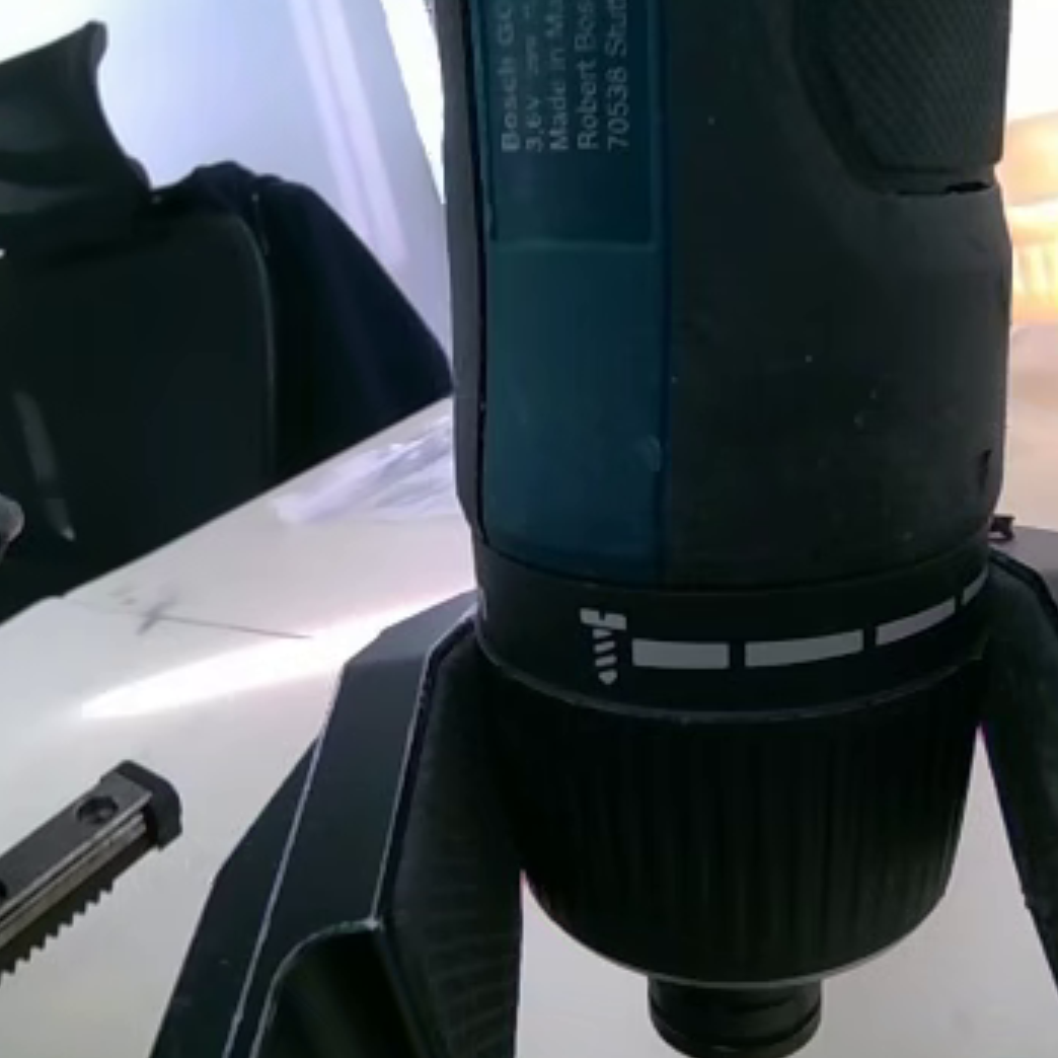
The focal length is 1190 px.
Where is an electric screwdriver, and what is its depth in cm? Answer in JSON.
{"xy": [728, 25], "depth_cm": 6.5}
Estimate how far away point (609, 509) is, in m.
0.074
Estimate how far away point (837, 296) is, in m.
0.070
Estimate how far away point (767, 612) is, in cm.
7.5
